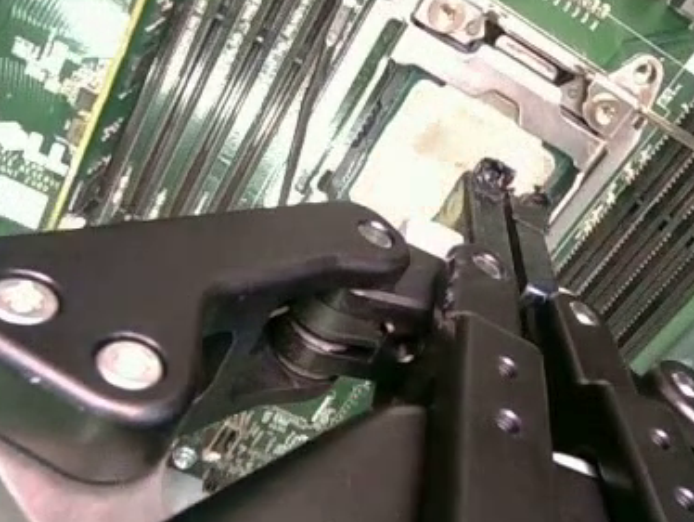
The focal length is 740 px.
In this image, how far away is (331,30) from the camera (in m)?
0.176

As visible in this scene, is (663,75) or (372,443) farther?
(663,75)

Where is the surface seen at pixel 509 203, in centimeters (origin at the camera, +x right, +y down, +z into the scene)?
(3.5, -1.2, 15.5)

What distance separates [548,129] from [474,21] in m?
0.032

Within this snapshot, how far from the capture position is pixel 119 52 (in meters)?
0.150

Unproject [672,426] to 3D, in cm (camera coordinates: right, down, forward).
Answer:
(4.4, 2.3, 9.5)

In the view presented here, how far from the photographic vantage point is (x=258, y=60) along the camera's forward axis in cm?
18.0

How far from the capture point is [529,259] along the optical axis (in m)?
0.141

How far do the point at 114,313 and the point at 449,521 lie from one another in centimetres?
3.9

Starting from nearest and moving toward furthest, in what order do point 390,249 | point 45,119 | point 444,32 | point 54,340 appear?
point 54,340, point 390,249, point 444,32, point 45,119

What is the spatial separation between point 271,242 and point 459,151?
0.307 feet

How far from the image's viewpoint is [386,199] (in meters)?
0.190

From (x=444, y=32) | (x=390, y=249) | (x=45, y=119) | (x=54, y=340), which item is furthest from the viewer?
(x=45, y=119)

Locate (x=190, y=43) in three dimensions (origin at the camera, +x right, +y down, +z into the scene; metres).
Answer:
(-0.037, -0.051, 0.179)

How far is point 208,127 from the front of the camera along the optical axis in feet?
0.624

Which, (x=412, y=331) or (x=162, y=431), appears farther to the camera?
(x=412, y=331)

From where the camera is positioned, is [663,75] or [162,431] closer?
[162,431]

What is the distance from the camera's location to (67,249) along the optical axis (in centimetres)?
8.1

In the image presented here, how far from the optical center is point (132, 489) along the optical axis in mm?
71

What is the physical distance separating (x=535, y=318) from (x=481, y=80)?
0.232ft

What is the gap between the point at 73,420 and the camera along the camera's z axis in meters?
0.067

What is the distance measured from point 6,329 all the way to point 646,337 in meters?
0.190
